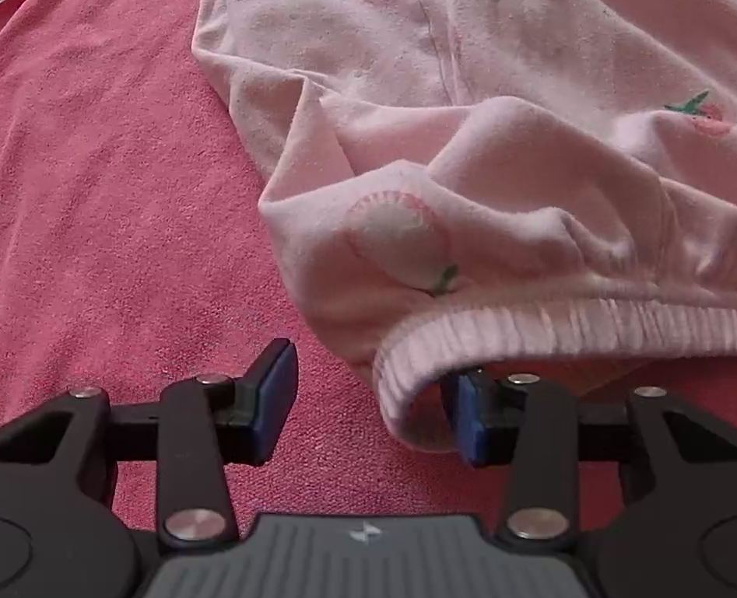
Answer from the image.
Is the pink blanket at (18, 194) located more distant from the camera compared to the spot at pixel (385, 289)? Answer yes or no.
Answer: yes
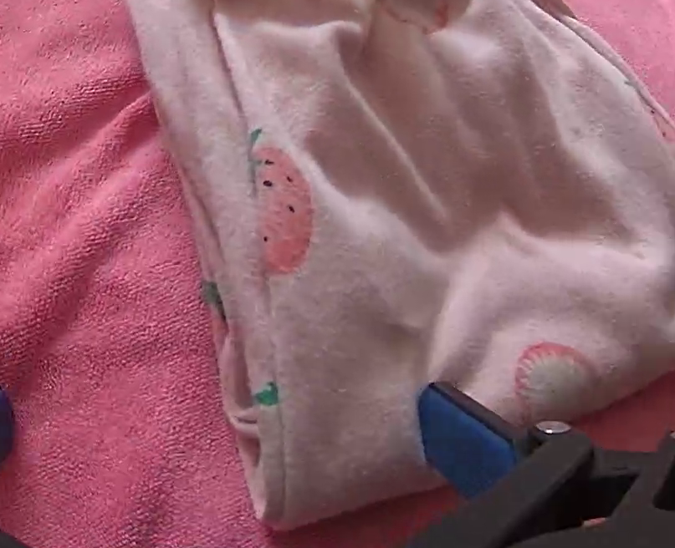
Is the spot at pixel (413, 343) located more distant from the camera compared to the spot at pixel (488, 174)? Answer yes or no.
Answer: no
